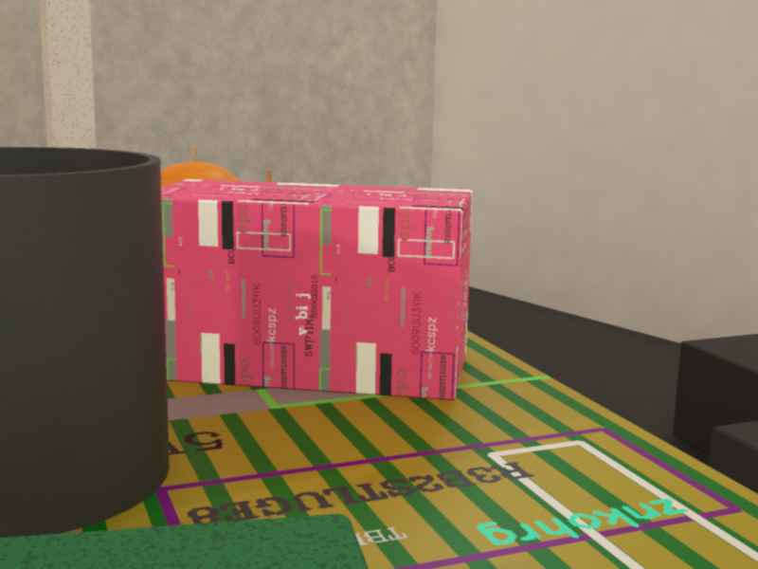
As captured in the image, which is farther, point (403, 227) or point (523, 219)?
point (523, 219)

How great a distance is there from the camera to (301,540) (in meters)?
0.209

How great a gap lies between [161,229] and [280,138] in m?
3.677

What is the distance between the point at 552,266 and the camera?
392.4cm

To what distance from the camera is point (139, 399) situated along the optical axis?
0.278 m

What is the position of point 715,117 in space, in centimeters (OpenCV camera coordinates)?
(112.7, -55.9, 327.0)

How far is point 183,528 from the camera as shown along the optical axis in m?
0.214

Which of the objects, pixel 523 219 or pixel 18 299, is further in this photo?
pixel 523 219

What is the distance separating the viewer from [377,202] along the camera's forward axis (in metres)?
0.377

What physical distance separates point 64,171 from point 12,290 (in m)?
0.085

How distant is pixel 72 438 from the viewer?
261mm

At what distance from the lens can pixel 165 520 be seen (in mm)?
273

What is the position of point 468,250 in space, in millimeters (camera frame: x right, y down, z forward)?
(38, -14, 416)

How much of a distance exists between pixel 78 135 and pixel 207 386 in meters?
2.020

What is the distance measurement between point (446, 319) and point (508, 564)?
131mm

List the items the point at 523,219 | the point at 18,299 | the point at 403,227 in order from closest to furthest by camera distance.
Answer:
the point at 18,299
the point at 403,227
the point at 523,219

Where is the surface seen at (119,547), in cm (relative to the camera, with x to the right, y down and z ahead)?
(-5.4, 5.5, 20.5)

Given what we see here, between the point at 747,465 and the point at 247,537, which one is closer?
the point at 247,537

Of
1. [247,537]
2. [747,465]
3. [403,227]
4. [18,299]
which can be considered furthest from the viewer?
[747,465]

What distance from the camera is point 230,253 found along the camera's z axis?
1.236ft

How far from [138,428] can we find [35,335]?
4.5cm

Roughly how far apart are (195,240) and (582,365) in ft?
9.611

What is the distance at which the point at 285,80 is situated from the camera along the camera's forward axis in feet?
12.703
